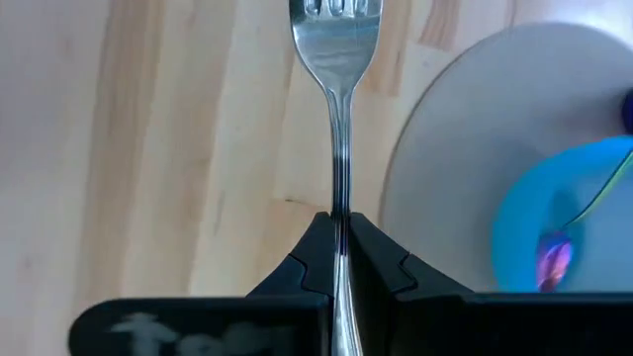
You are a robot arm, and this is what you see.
Farther one, the metal fork at 338,90 or the point at 352,184?
the point at 352,184

I'm trying to figure out if the point at 572,150 or the point at 414,278 is closer to the camera. Which?
the point at 414,278

If I'm looking through this camera, how far away is the point at 209,83?
21.8 centimetres

So how far away from us is the point at 172,159 in this picture?
21.3 centimetres

Looking at this photo, what's the depth of the point at 383,303?
6.5 centimetres

Please report the distance between the lens and the point at 424,109.
25.8 centimetres

